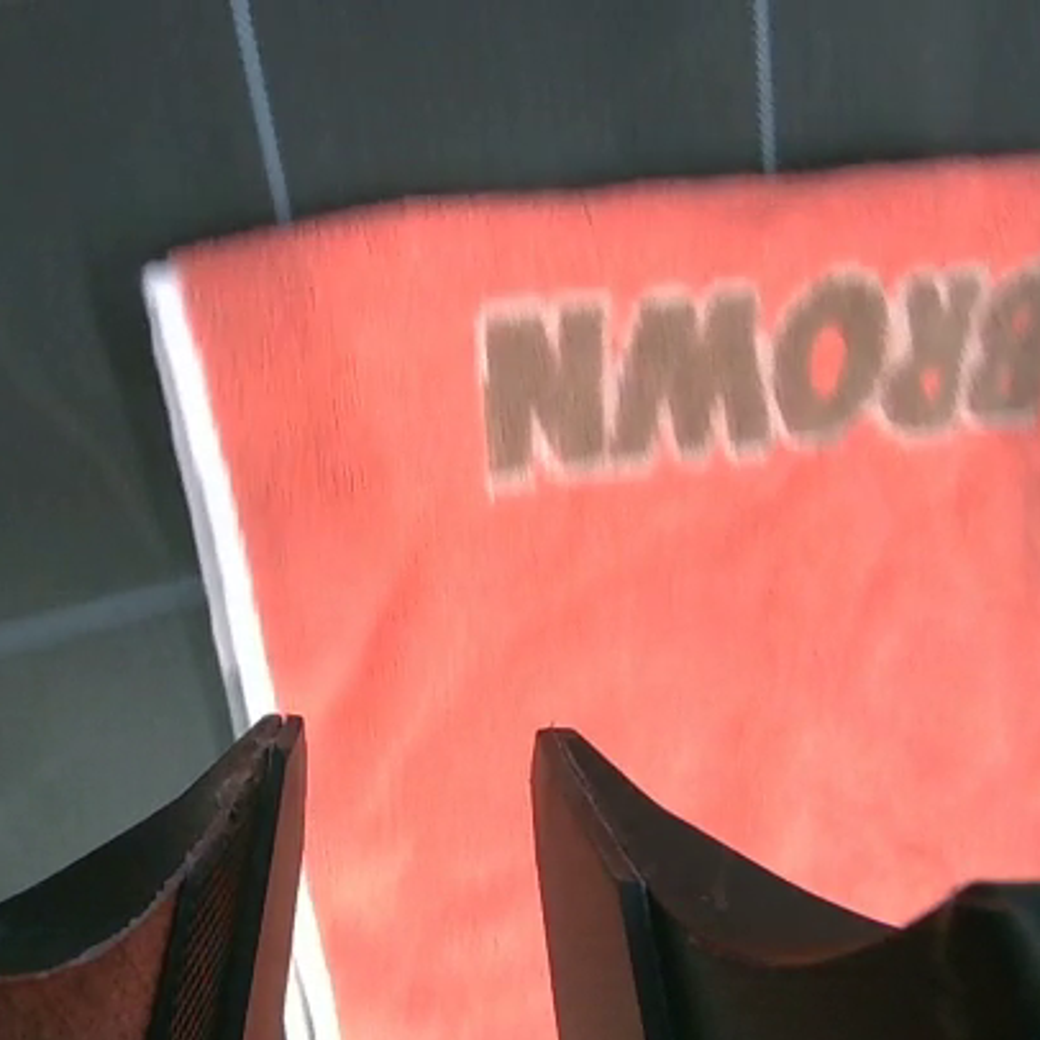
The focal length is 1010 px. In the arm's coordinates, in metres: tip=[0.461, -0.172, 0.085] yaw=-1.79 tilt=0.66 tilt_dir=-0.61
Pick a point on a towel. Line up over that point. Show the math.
Towel: at (792, 487)
Where the gripper would land: (331, 626)
Error right in the picture ≈ 0.105 m
Error up in the picture ≈ 0.025 m
Picture right, in the arm's axes = (cos(yaw), sin(yaw)) = (cos(-1.79), sin(-1.79)) = (-0.217, -0.976)
Picture up, in the arm's axes = (-sin(yaw), cos(yaw)) = (0.976, -0.217)
Move = error right × picture right + error up × picture up = 0.105 × (-0.217, -0.976) + 0.025 × (0.976, -0.217) = (0.002, -0.108) m
Target = tip + move = (0.461, -0.172) + (0.002, -0.108) = (0.463, -0.280) m
Distance to move = √(0.002² + (-0.108)²) = 0.108 m
Lined up before moving (within 0.02 m)? 0.108 ≥ 0.02, so no
